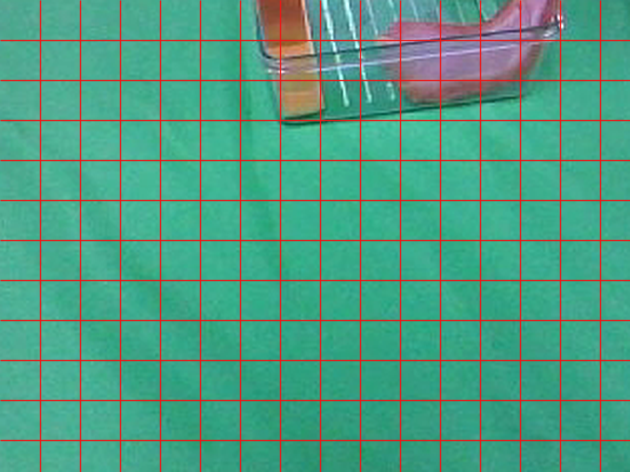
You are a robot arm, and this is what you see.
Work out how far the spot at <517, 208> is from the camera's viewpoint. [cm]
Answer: approx. 43.0 cm
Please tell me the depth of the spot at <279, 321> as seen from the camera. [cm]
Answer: approx. 40.2 cm
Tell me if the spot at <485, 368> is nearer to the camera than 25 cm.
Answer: no
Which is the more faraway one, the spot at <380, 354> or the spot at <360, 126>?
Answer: the spot at <360, 126>
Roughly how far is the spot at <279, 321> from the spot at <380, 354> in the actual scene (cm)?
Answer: approx. 4.2 cm
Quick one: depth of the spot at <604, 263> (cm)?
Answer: approx. 41.4 cm
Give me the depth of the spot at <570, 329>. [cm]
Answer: approx. 39.8 cm
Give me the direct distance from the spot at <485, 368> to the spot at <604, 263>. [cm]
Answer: approx. 7.0 cm
